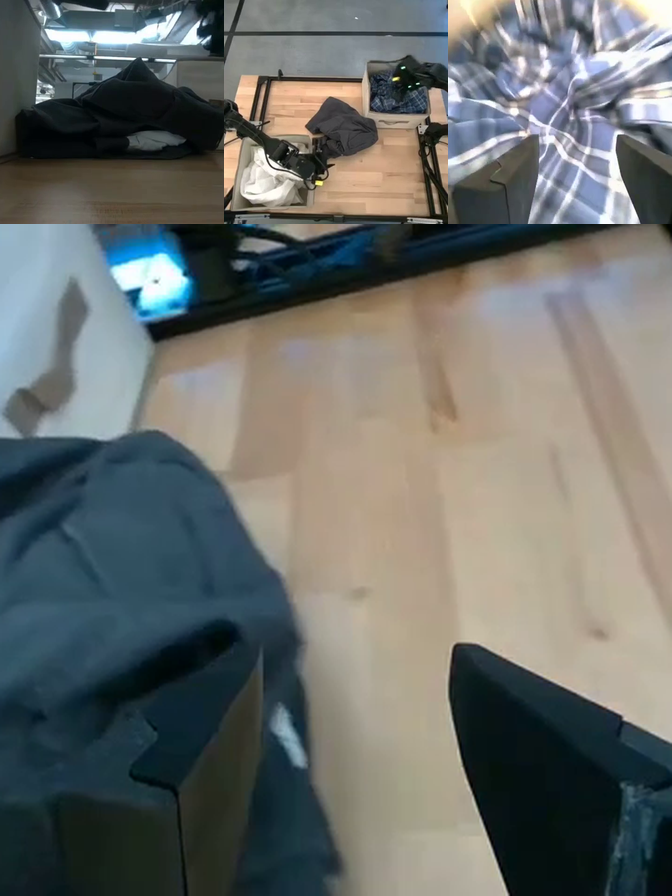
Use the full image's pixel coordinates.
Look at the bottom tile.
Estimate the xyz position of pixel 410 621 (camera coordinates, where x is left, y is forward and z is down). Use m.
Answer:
(-0.039, 0.334, 0.033)

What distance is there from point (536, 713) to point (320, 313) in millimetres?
517

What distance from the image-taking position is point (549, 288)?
48.3 cm

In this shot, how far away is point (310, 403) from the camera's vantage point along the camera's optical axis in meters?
0.461

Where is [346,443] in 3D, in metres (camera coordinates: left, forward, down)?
(-0.006, 0.427, -0.082)

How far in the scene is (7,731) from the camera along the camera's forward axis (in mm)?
189

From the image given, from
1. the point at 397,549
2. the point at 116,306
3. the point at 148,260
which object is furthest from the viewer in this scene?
the point at 148,260

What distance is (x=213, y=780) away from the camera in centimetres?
7.6

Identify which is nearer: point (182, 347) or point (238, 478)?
point (238, 478)

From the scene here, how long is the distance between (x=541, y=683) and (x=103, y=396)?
432 millimetres

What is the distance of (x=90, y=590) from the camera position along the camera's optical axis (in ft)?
0.714

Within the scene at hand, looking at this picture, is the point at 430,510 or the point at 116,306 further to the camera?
the point at 116,306

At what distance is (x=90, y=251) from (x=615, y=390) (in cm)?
40.0

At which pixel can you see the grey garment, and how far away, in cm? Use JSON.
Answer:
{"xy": [102, 579], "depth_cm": 21.9}

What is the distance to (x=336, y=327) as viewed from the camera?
1.689ft

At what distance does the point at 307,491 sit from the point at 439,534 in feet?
0.318

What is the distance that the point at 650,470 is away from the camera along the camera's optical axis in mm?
360

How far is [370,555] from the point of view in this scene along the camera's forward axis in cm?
36.6
